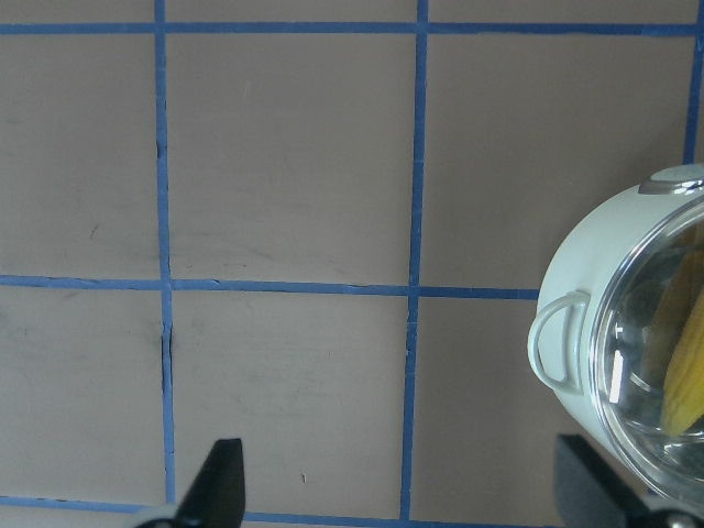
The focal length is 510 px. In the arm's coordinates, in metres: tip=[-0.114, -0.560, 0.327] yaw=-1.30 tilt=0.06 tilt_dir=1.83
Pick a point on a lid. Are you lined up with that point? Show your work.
Lid: pixel (646, 365)
Spot straight below the gripper: (390, 290)
Error right in the image ≈ 0.218 m
Error up in the image ≈ -0.059 m
Image right, in the arm's axes = (cos(yaw), sin(yaw)) = (cos(-1.30), sin(-1.30)) = (0.267, -0.964)
Image up, in the arm's axes = (-sin(yaw), cos(yaw)) = (0.964, 0.267)
Move = error right * image right + error up * image up = 0.218 * (0.267, -0.964) + (-0.059) * (0.964, 0.267) = (0.001, -0.226) m
New position = tip + move = (-0.114, -0.560) + (0.001, -0.226) = (-0.113, -0.786) m
Distance to move = sqrt(0.001^2 + (-0.226)^2) = 0.226 m
Lined up (within 0.02 m)? 0.226 >= 0.02, so no
